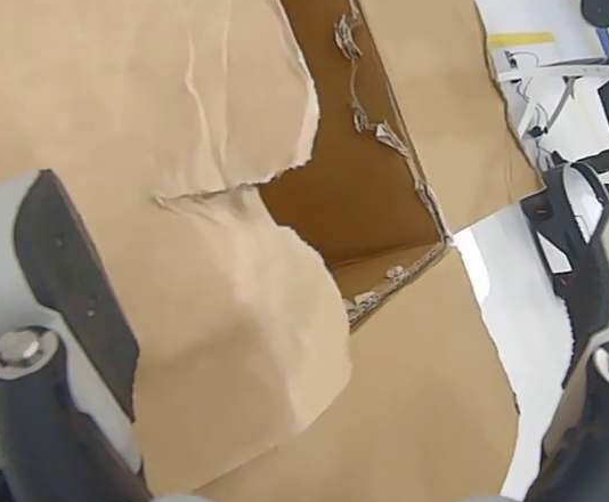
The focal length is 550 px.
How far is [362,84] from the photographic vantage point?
14.50 inches

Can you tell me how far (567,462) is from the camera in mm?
73

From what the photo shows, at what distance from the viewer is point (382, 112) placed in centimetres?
36.6

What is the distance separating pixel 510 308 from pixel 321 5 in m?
2.198

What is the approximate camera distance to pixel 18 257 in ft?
0.285

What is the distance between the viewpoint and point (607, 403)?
76mm

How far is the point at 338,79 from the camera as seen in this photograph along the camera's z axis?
37.7 cm

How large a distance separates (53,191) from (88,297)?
0.070 ft

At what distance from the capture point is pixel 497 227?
2.476 m

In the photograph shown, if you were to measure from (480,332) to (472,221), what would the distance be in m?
0.084

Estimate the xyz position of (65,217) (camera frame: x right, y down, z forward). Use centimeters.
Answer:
(-4.5, -0.6, 10.4)

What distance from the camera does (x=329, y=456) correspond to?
0.739ft

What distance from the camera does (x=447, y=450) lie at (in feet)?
0.938

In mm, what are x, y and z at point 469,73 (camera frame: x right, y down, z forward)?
(132, -141, 416)

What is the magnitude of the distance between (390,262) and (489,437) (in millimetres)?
116

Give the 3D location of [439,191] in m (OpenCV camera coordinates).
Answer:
(0.095, -0.042, 0.374)

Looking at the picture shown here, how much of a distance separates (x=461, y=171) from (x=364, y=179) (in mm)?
73
